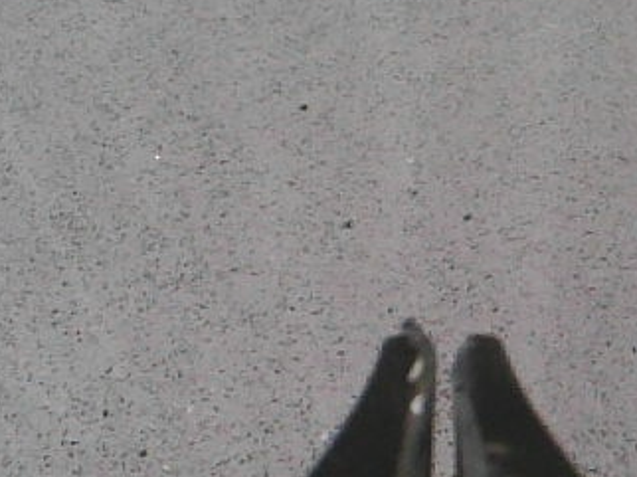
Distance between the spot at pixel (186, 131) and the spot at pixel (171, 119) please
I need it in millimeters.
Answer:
approximately 14 mm
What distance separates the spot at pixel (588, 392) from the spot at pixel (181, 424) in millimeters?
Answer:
approximately 172 mm
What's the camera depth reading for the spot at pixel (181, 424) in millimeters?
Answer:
approximately 427 mm
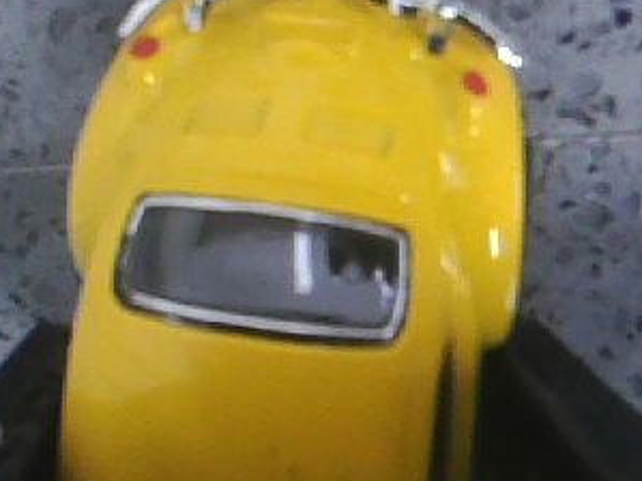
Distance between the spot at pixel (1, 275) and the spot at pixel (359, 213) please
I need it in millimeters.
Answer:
approximately 63 mm
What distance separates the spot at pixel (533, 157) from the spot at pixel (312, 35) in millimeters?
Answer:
approximately 30 mm
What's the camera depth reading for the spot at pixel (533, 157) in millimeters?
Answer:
approximately 116 mm
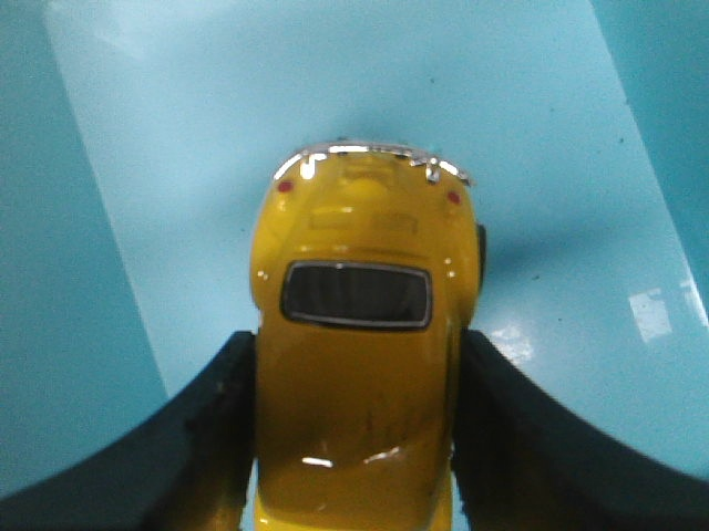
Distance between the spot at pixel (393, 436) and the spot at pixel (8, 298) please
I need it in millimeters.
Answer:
approximately 137 mm
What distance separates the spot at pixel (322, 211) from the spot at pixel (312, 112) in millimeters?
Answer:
approximately 129 mm
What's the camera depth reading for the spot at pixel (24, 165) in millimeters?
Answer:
approximately 191 mm
